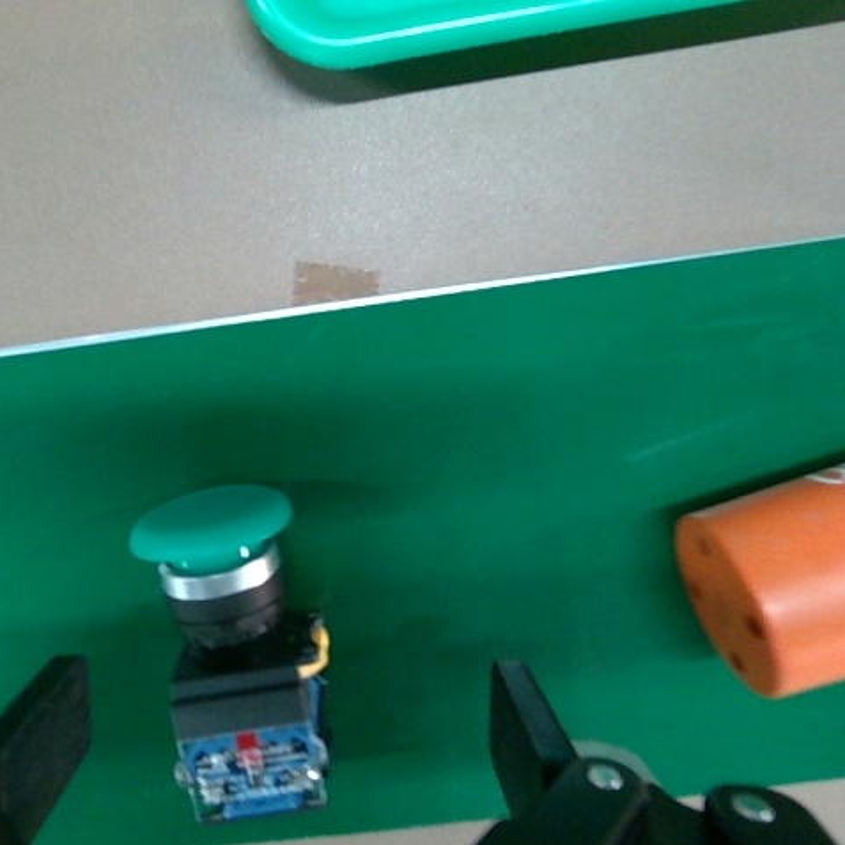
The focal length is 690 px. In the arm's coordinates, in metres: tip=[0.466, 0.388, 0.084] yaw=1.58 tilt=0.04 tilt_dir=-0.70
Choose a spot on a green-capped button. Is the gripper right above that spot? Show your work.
Green-capped button: pixel (234, 665)
Where the gripper would land: (296, 677)
Offset right in the picture ≈ -0.014 m
Offset up in the picture ≈ 0.005 m
Picture right, in the arm's axes = (cos(yaw), sin(yaw)) = (cos(1.58), sin(1.58)) = (-0.009, 1.000)
Picture up, in the arm's axes = (-sin(yaw), cos(yaw)) = (-1.000, -0.009)
Move = offset right · picture right + offset up · picture up = -0.014 · (-0.009, 1.000) + 0.005 · (-1.000, -0.009) = (-0.005, -0.014) m
Goal = tip + move = (0.466, 0.388) + (-0.005, -0.014) = (0.461, 0.374) m
Distance to move = √((-0.005)² + (-0.014)²) = 0.015 m
Lined up (within 0.02 m)? 0.015 < 0.02, so yes
